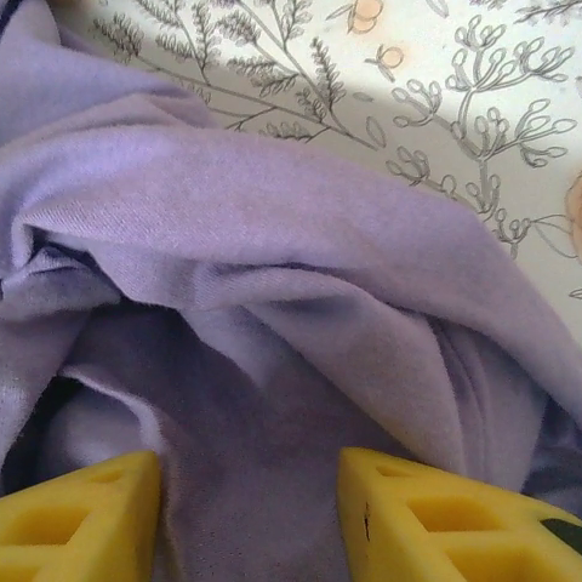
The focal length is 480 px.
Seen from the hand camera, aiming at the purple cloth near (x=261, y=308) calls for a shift up.
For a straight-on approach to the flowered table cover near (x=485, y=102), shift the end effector 8 centimeters right and 6 centimeters up.
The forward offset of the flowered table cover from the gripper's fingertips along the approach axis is 9 centimeters.
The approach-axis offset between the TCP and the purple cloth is 2 centimeters.
